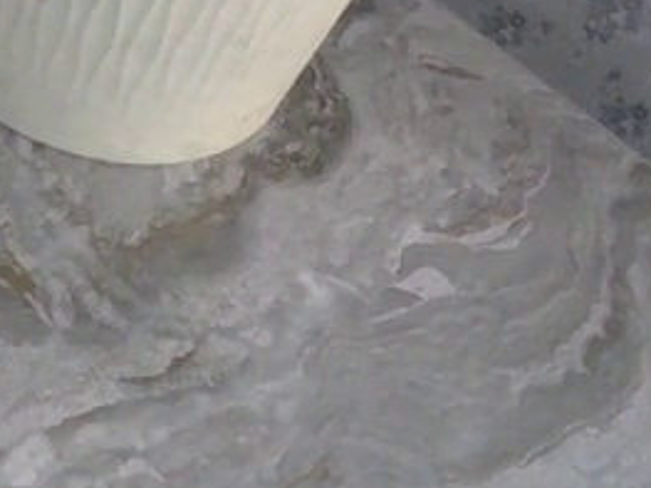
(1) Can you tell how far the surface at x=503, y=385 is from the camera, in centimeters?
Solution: I'd estimate 50.9 centimeters.
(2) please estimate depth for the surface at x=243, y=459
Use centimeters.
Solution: 42.2 centimeters, roughly.
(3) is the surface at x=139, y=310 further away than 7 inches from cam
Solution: yes
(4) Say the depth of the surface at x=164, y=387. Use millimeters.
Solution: Depth: 425 millimeters.
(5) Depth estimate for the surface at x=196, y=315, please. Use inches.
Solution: About 17.8 inches from the camera.
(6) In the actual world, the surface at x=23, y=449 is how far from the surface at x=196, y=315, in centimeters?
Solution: They're about 10.4 centimeters apart.
